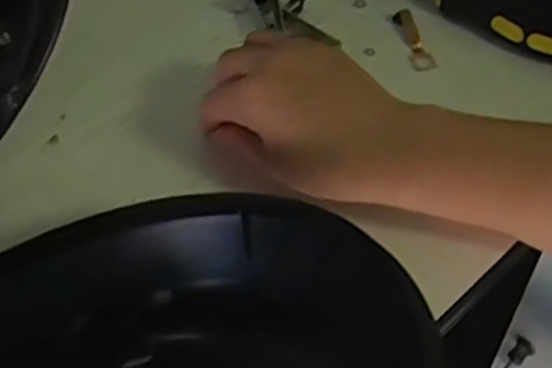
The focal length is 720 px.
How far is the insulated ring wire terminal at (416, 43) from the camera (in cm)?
47.5
